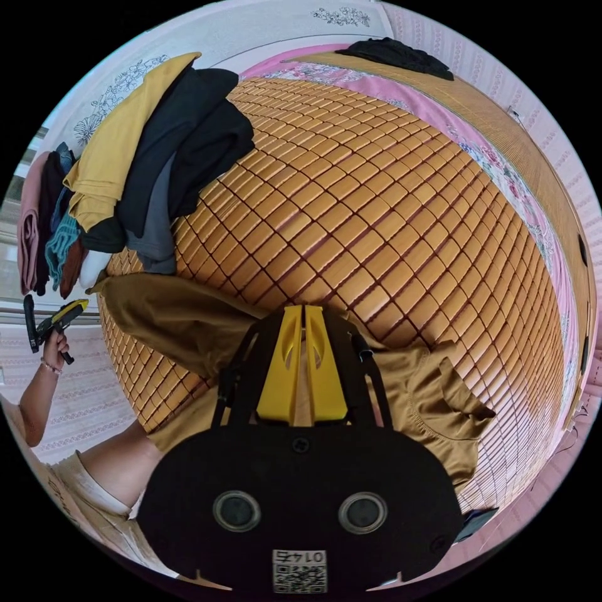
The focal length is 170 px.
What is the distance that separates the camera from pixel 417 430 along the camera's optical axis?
163 mm

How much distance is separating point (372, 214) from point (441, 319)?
0.501ft

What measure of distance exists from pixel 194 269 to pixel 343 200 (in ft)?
0.762

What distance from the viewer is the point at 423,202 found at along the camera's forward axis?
17.6 centimetres

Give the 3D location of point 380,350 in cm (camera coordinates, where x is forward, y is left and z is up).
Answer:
(17.8, -8.9, -4.9)

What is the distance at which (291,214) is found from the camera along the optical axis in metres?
0.204

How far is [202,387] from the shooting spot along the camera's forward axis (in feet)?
0.722

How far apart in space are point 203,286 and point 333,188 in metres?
0.220

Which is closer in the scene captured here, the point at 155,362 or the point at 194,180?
the point at 194,180

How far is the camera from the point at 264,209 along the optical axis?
0.692 ft

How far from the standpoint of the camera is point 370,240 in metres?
0.187

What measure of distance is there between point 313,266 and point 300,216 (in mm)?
68

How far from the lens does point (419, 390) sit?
166mm

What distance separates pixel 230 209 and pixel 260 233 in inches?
2.77

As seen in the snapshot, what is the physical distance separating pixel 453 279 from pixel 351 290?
5.44 inches

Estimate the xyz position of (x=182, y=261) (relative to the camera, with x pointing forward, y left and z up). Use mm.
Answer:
(239, 190, 72)

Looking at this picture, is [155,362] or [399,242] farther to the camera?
[155,362]

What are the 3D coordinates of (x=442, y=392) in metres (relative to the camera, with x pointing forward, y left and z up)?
(0.160, -0.178, -0.107)

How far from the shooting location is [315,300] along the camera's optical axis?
19.6cm

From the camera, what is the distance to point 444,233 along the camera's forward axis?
171 millimetres
